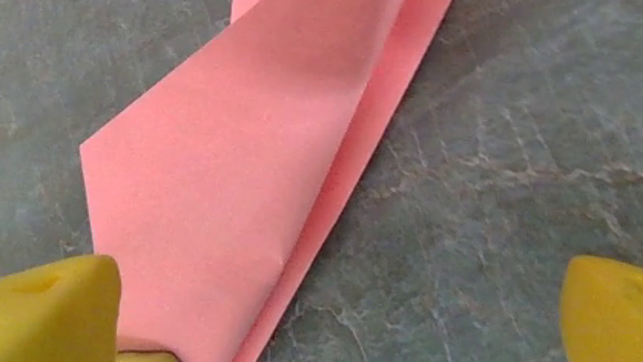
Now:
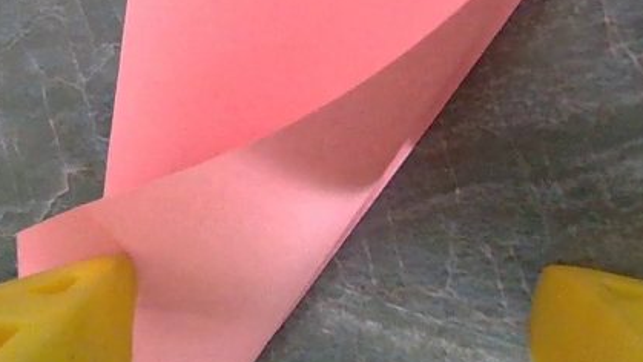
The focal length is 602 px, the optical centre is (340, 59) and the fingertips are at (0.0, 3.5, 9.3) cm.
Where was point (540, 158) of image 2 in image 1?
[536, 24]
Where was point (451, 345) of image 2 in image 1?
[489, 206]
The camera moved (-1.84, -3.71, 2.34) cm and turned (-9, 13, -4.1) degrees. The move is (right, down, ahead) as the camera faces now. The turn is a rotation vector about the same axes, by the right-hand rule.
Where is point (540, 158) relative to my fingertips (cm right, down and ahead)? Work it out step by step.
In image 1: (536, 24)
Lens distortion: small
Without the rotation = (536, 24) rotated by (9, -13, 4.1) degrees = (400, -60)
Disparity in y = -60 - 158 = -218 px
Pixels from centre = -60 - 59 = -119 px
Depth = (focal length * move down - pixels from centre * move ahead) / disparity = (602 * (-3.71) - (-119) * 2.34) / (-218) = (-2233.42 - (-278.46)) / (-218) = -1954.96 / (-218) = 9.0 cm
Right of the camera = (x - centre x) * depth / focal length = (540 - 340) * 9.0 / 602 = 3.0 cm
Down from the camera = (y - centre y) * depth / focal length = (158 - 59) * 9.0 / 602 = 1.5 cm
From the fingertips = (right, down, depth) - fingertips = (3.0, 1.5, 9.0) - (0.0, 3.5, 9.3) = (3.0, -2.0, -0.3) cm
Is that point where the fingertips would close? no
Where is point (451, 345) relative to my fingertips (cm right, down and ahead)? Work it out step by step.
In image 1: (489, 206)
Lens distortion: small
Without the rotation = (489, 206) rotated by (9, -13, 4.1) degrees = (340, 111)
Disparity in y = 111 - 345 = -234 px
Pixels from centre = 111 - 59 = 52 px
Depth = (focal length * move down - pixels from centre * move ahead) / disparity = (602 * (-3.71) - 52 * 2.34) / (-234) = (-2233.42 - 121.68) / (-234) = -2355.1 / (-234) = 10.1 cm
Right of the camera = (x - centre x) * depth / focal length = (451 - 340) * 10.1 / 602 = 1.9 cm
Down from the camera = (y - centre y) * depth / focal length = (345 - 59) * 10.1 / 602 = 4.8 cm
From the fingertips = (right, down, depth) - fingertips = (1.9, 4.8, 10.1) - (0.0, 3.5, 9.3) = (1.9, 1.3, 0.8) cm
Is that point where the fingertips would close? maybe
